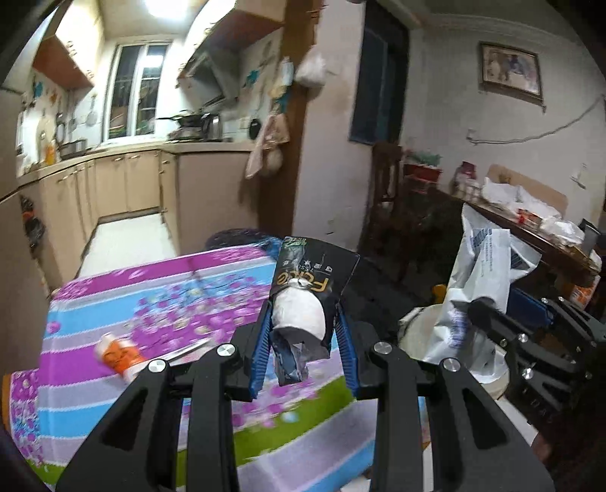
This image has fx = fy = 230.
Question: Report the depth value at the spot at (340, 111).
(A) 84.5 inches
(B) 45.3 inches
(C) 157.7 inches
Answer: (B) 45.3 inches

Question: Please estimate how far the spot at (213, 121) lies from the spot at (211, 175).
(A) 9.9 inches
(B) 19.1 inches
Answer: (B) 19.1 inches

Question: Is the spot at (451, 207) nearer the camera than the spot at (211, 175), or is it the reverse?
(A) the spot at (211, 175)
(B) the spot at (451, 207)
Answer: (B) the spot at (451, 207)

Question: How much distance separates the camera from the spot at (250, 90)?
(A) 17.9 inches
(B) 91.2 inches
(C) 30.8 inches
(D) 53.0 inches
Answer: (D) 53.0 inches

